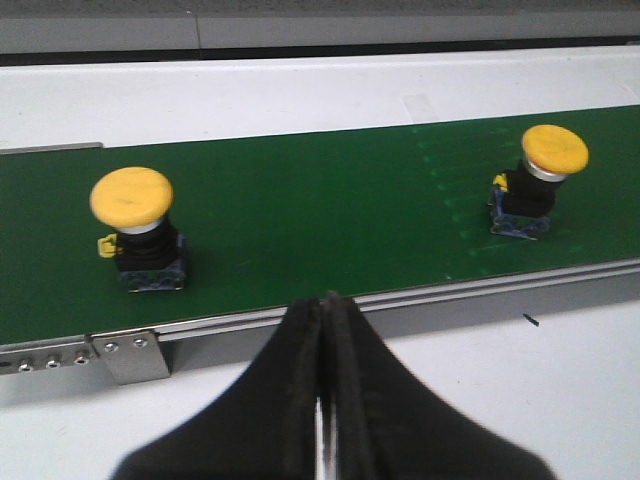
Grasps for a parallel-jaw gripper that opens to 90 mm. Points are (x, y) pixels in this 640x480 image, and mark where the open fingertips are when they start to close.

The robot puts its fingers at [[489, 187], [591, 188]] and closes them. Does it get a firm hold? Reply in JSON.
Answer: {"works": true}

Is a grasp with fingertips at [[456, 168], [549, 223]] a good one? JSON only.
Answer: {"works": false, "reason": "slips"}

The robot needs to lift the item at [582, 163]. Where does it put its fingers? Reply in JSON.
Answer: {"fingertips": [[512, 136], [556, 227]]}

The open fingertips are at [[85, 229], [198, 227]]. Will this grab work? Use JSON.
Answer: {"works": true}

